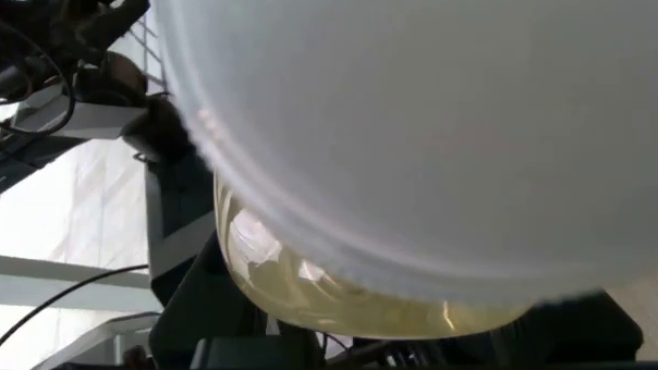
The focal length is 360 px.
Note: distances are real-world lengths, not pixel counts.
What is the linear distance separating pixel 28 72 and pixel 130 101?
0.10 metres

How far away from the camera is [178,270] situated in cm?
45.0

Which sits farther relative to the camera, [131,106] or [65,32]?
[131,106]

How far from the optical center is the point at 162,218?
0.49 meters

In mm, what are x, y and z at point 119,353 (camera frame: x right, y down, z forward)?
(-233, 187, 394)

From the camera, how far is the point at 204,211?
463 millimetres

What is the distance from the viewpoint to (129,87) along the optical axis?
0.44 meters

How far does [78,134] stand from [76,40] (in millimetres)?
111

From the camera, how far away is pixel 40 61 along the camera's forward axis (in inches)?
14.92

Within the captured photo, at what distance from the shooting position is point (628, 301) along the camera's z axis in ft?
0.86

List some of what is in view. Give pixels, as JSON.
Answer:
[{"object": "bottle", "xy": [424, 130]}]

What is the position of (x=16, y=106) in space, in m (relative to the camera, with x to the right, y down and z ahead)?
(-0.361, -0.091, 0.410)

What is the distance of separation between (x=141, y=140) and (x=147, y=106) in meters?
0.05

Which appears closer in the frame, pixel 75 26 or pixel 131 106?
pixel 75 26

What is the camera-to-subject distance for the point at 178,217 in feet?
1.58

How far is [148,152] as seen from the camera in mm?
499

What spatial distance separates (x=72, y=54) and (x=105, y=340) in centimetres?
32.5
